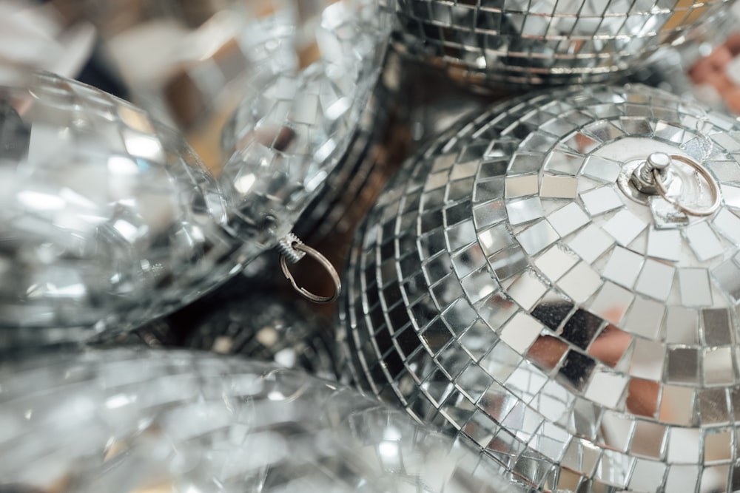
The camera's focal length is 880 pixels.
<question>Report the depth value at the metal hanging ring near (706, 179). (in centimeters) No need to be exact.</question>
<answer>I'd estimate 21 centimeters.</answer>
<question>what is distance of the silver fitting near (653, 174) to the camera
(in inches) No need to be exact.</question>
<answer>Maybe 8 inches.</answer>
